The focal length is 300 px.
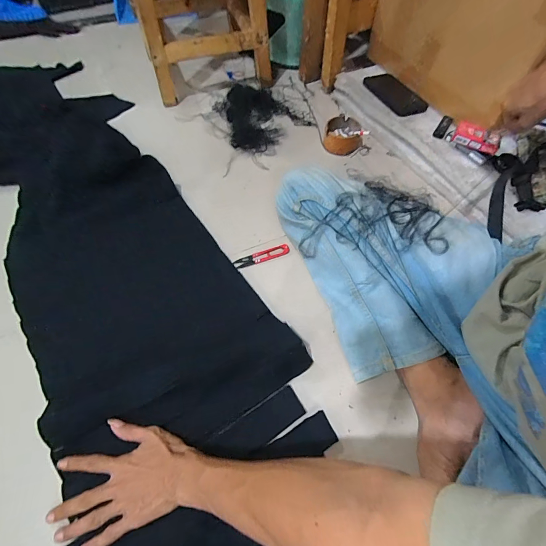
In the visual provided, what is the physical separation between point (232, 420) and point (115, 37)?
52.23 inches

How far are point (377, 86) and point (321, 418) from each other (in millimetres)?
749

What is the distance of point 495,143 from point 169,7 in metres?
0.971

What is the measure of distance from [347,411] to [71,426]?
14.86 inches

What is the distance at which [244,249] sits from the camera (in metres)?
0.583

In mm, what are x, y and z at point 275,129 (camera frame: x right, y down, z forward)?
(6, -357, 755)

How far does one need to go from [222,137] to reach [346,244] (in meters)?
0.456

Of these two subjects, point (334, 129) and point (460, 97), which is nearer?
point (460, 97)

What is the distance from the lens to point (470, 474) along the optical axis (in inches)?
12.79

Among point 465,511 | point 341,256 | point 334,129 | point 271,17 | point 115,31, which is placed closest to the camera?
point 465,511

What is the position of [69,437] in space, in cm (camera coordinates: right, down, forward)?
(-26.8, 21.7, 40.0)

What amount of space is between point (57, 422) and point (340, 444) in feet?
1.247

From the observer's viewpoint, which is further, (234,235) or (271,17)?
(271,17)

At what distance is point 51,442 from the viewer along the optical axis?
392 millimetres

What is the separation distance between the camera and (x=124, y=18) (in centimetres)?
111.9

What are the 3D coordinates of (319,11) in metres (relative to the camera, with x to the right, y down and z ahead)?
(0.113, -0.639, 0.740)

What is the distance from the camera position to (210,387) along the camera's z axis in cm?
44.5

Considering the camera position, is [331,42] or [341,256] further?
[331,42]

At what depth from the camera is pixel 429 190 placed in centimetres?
65.5

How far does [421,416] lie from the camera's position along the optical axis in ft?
1.322

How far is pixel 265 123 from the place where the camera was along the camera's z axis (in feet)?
2.510

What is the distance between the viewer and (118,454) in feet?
1.286

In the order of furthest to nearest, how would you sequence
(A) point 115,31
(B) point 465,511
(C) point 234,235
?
1. (A) point 115,31
2. (C) point 234,235
3. (B) point 465,511
